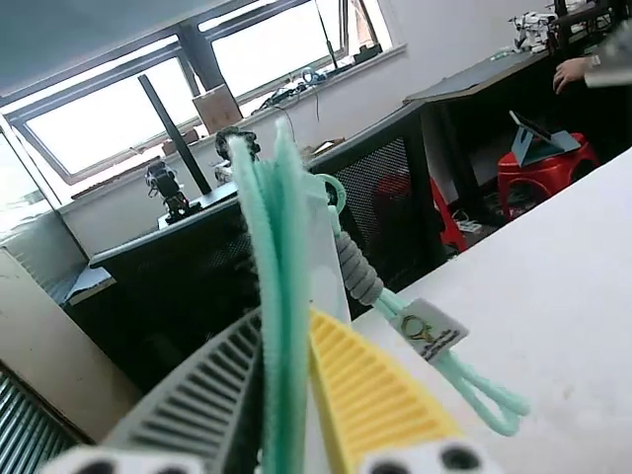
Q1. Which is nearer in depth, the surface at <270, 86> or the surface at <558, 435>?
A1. The surface at <558, 435>.

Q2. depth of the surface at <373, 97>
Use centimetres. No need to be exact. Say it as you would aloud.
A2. Two hundred nine centimetres.

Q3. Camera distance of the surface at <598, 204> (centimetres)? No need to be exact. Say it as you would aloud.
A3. Fifty-five centimetres.

